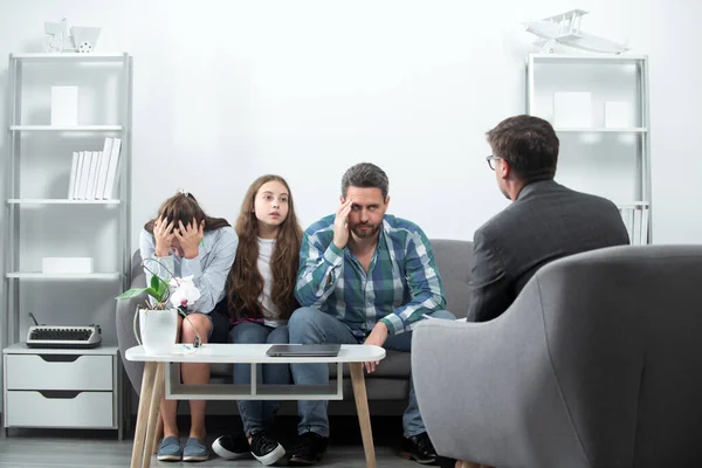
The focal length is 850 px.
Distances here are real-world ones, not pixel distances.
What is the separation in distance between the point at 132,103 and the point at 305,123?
873mm

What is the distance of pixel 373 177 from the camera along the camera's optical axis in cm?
327

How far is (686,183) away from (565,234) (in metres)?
2.53

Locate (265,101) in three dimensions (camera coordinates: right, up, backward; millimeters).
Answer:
(-434, 670, -4270)

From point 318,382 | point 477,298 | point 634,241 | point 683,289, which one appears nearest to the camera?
point 683,289

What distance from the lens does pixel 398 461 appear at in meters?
3.29

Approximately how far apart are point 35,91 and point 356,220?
1980 mm

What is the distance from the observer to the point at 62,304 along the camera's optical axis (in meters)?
4.23

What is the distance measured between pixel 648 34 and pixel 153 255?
2.73 m

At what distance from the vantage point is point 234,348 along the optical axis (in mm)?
2865

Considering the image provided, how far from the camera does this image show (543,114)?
4234 mm

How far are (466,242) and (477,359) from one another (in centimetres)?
198

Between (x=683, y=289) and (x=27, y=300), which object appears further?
(x=27, y=300)

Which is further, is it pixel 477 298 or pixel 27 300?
pixel 27 300

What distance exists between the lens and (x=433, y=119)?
169 inches

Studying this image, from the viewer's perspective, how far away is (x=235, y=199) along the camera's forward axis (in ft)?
13.9

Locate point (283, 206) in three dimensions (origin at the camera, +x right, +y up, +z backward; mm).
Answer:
(-295, 120, -3707)

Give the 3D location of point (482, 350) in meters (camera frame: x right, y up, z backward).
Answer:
(0.32, -0.29, -2.08)

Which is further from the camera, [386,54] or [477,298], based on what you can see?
[386,54]

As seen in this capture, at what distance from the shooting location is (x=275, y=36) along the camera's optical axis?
4.30 metres

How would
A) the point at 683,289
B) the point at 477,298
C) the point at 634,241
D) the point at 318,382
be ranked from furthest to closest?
the point at 634,241 > the point at 318,382 > the point at 477,298 > the point at 683,289

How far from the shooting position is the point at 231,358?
263cm

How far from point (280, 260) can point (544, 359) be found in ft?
6.37
